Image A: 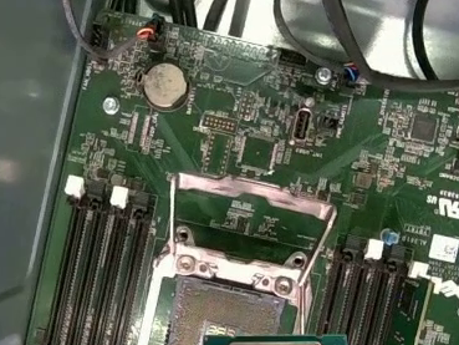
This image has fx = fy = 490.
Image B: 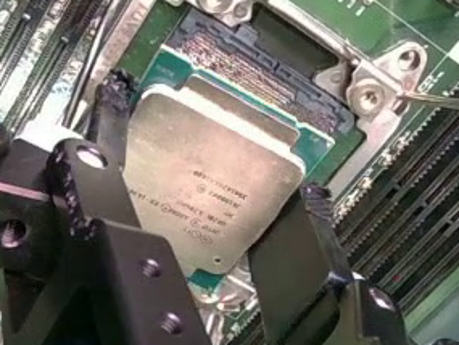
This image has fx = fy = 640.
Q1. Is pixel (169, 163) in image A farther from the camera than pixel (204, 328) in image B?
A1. yes

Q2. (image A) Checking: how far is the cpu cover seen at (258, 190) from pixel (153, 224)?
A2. 0.052 meters

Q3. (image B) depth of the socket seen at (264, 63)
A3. 0.160 meters

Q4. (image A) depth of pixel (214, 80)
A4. 0.236 meters

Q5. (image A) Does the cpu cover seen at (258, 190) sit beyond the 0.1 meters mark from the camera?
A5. yes

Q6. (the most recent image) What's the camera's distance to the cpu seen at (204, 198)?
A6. 0.146 meters

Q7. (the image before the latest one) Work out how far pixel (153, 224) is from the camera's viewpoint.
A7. 0.232 meters

